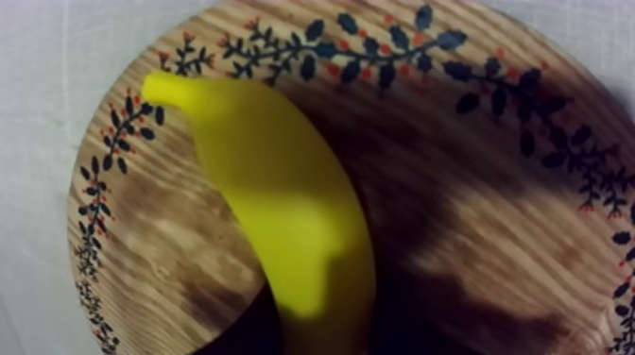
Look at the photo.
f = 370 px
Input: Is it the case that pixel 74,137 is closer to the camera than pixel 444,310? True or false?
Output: false
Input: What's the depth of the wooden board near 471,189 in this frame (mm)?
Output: 117
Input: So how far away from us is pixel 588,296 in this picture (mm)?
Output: 112
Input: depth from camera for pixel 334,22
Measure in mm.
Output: 114
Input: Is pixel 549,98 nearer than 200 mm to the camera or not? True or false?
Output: true
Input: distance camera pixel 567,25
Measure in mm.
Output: 96
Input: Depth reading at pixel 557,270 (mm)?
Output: 114
